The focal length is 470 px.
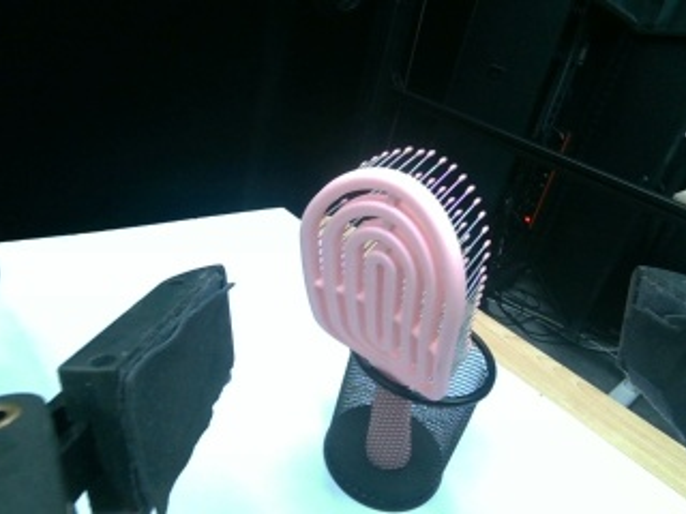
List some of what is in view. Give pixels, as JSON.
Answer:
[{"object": "mesh cup", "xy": [410, 435]}]

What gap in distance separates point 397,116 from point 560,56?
60.6 cm

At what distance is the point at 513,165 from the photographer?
1530 mm

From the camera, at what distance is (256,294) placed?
18.04 inches

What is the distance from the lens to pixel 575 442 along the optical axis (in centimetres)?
36.5

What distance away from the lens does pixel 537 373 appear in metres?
0.47

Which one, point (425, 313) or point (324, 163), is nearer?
point (425, 313)

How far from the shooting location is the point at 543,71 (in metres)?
1.34

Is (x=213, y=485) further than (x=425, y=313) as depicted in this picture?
Yes

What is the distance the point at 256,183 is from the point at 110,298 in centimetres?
101.0

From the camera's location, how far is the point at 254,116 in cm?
127.6

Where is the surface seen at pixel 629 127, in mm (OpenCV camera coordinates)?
(964, -438, 1481)

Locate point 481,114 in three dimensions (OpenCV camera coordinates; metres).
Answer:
(0.458, -0.471, 1.501)

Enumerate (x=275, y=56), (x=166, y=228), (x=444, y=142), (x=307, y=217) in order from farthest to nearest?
(x=444, y=142) > (x=275, y=56) > (x=166, y=228) > (x=307, y=217)

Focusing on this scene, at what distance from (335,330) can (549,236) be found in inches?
75.73

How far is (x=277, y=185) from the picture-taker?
4.701 feet

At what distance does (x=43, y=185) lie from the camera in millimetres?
1059

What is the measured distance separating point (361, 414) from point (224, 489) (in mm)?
93
